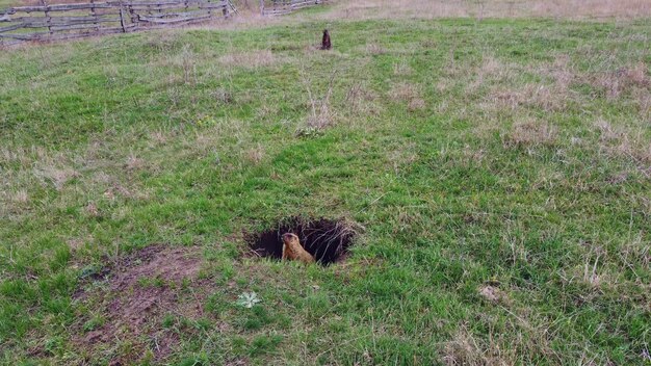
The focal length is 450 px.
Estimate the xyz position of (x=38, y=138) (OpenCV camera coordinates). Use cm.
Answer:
(-484, -75, 756)

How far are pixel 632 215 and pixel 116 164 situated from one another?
6401mm

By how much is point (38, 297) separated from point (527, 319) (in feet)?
13.5

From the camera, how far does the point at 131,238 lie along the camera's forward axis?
466cm

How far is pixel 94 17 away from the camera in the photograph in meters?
17.7

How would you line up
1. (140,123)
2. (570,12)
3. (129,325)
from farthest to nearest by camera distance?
(570,12)
(140,123)
(129,325)

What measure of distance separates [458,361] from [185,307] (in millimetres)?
2186

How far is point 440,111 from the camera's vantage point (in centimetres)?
727

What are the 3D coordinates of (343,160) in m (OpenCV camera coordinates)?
(0.24, -0.30, 5.93)

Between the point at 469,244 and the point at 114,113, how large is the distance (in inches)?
268

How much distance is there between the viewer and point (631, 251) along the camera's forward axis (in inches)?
156

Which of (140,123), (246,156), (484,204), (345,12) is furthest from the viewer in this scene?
(345,12)

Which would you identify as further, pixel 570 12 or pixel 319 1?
pixel 319 1

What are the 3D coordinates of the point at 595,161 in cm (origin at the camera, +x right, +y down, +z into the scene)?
(327, -26, 542)

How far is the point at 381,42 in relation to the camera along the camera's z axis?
41.2 feet

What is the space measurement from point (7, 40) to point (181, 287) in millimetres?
17943

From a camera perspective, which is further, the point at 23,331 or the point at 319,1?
the point at 319,1

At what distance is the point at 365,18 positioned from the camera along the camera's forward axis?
16.8 m

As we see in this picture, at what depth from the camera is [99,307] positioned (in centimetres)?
383

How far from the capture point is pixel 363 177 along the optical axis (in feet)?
18.2

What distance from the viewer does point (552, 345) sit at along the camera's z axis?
3.18 meters

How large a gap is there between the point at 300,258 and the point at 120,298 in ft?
5.38

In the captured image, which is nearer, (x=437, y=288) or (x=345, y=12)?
(x=437, y=288)
